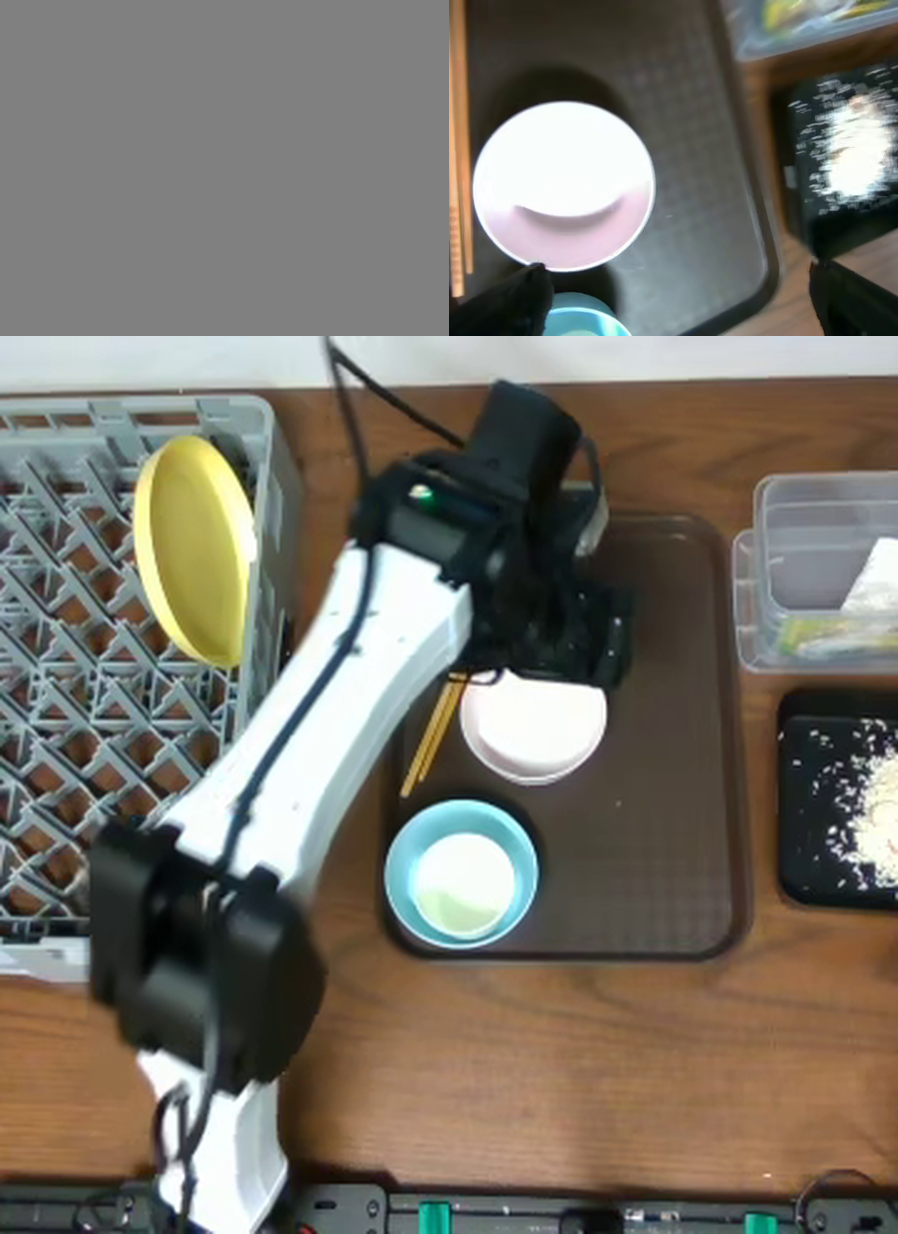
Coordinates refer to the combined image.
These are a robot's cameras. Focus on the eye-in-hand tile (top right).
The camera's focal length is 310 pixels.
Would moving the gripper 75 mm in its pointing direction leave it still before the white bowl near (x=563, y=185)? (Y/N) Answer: Y
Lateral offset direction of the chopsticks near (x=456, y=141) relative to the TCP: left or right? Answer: I'd say left.
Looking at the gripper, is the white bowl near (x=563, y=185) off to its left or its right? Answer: Going by the photo, left.
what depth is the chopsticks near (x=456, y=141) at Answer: Depth: 225 mm.
